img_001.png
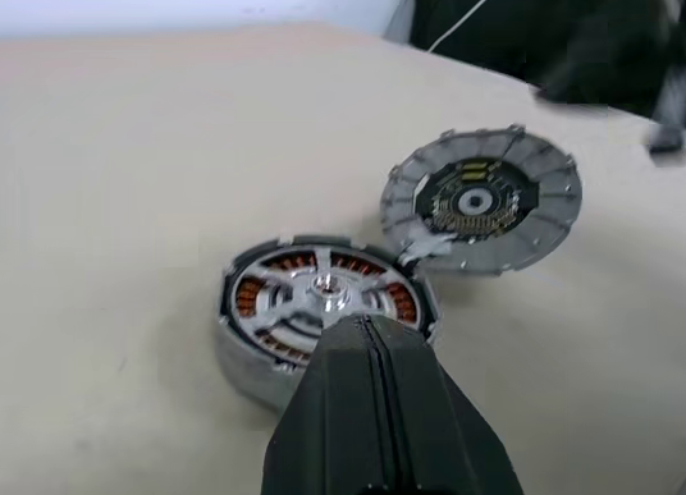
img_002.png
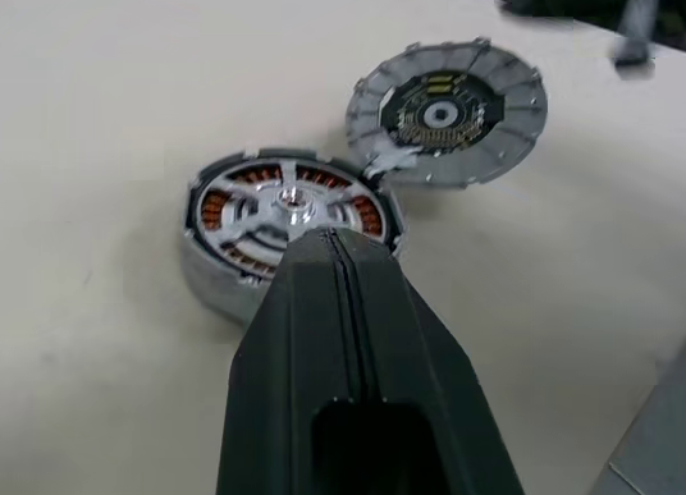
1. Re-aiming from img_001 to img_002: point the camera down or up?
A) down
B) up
A)
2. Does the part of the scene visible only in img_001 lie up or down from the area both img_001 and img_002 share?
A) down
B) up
B)
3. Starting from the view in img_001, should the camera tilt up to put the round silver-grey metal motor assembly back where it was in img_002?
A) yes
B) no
B)
